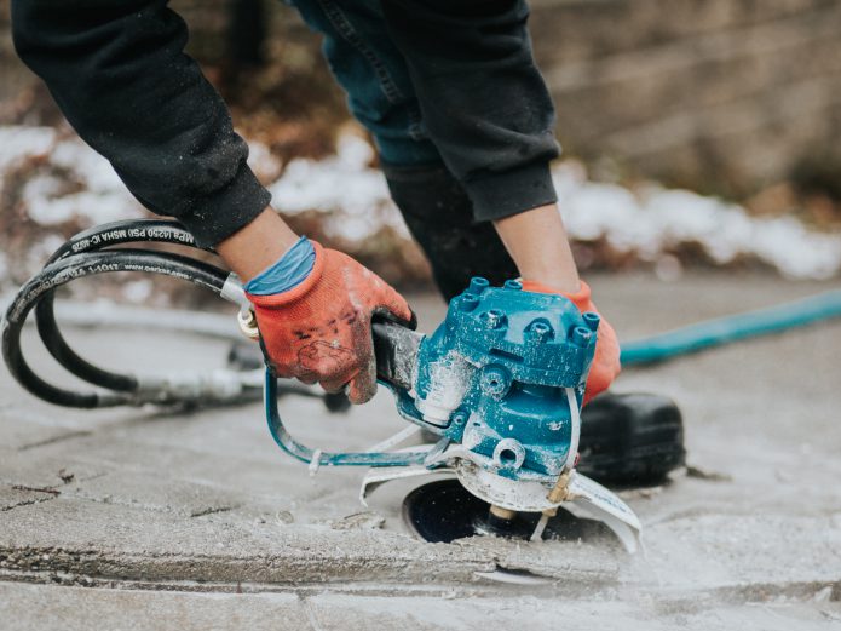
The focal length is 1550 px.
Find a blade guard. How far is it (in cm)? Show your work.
Location: (512, 494)
Edge pixels: (364, 480), (638, 518)
Span in pixels = sqrt((638 - 364)^2 + (518 - 480)^2) = 277 px
Real span: about 23.5 cm
Depth = focal length * real span / span in pixels = 1550 * 23.5 / 277 = 131.5 cm
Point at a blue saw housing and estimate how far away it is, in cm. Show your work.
Location: (503, 377)
Edge pixels: (477, 454), (533, 294)
Span in pixels = sqrt((533 - 477)^2 + (454 - 294)^2) = 170 px
Real span: about 13.6 cm
Depth = focal length * real span / span in pixels = 1550 * 13.6 / 170 = 124.0 cm
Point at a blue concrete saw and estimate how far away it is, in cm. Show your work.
Location: (483, 419)
Edge pixels: (265, 397), (577, 430)
Span in pixels = sqrt((577 - 265)^2 + (430 - 397)^2) = 314 px
Real span: about 25.5 cm
Depth = focal length * real span / span in pixels = 1550 * 25.5 / 314 = 125.9 cm
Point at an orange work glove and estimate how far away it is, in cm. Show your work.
Location: (328, 325)
Edge pixels: (297, 377), (363, 267)
Span in pixels = sqrt((363 - 297)^2 + (377 - 267)^2) = 128 px
Real span: about 10.4 cm
Depth = focal length * real span / span in pixels = 1550 * 10.4 / 128 = 125.9 cm
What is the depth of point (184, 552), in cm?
121.6
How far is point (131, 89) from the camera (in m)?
1.184
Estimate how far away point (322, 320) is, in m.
1.243
